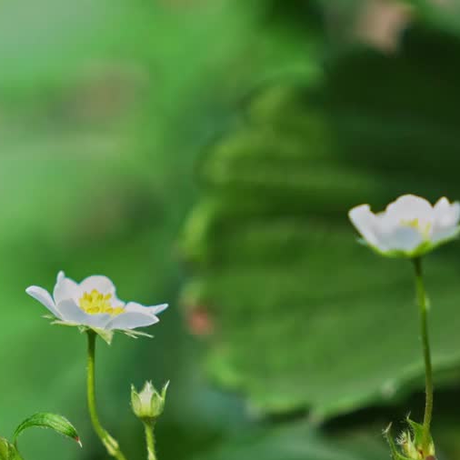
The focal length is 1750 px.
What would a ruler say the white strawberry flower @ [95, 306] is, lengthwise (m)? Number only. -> 0.02
